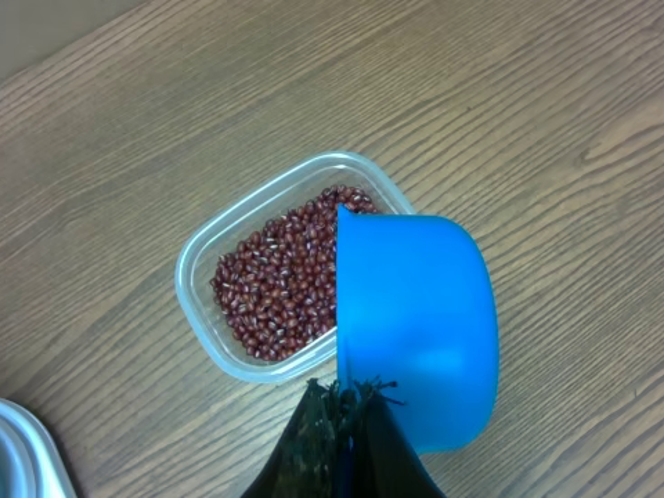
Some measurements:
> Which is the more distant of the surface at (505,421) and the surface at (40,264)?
The surface at (40,264) is further away.
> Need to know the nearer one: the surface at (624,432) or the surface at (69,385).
Should be the surface at (624,432).
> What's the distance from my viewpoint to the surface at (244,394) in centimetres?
34.4 cm, roughly.
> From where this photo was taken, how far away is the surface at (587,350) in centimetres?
The camera is 32.7 cm from the surface at (587,350).
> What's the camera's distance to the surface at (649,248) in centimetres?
34.2 cm, roughly.
